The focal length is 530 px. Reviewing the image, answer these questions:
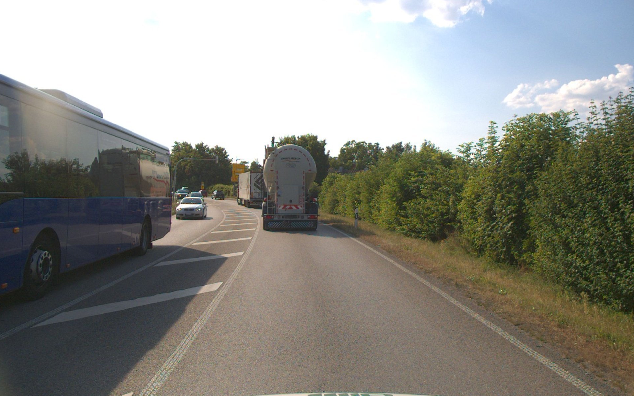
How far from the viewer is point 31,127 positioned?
7268mm

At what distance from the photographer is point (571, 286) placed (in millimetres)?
8947

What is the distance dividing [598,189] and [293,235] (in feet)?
45.7

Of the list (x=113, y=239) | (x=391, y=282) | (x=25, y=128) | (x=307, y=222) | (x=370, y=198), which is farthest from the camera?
(x=370, y=198)

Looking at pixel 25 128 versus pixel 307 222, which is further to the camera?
pixel 307 222

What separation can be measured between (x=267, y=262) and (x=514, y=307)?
657cm

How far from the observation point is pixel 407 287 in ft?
30.2

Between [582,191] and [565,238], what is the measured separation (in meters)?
0.84

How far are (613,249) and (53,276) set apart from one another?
8536 millimetres

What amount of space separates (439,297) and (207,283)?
4.05 m

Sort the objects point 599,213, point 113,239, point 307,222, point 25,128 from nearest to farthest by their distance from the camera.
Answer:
point 25,128 → point 599,213 → point 113,239 → point 307,222

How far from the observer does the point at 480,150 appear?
17.3m

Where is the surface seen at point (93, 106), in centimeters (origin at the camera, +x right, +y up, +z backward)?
(-429, 168, -1029)

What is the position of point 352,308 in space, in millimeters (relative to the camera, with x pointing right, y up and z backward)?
(508, -1488, -7570)

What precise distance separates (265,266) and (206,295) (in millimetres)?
3772

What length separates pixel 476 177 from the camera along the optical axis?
16.4 meters

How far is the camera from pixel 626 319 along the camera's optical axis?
6.95 metres

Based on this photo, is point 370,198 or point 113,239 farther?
point 370,198

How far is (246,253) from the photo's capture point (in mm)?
14494

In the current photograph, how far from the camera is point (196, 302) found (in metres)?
7.83

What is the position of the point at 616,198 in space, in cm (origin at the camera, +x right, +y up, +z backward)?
(463, 0, -823)

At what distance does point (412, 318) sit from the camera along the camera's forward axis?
6810 millimetres

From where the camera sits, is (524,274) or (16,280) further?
(524,274)
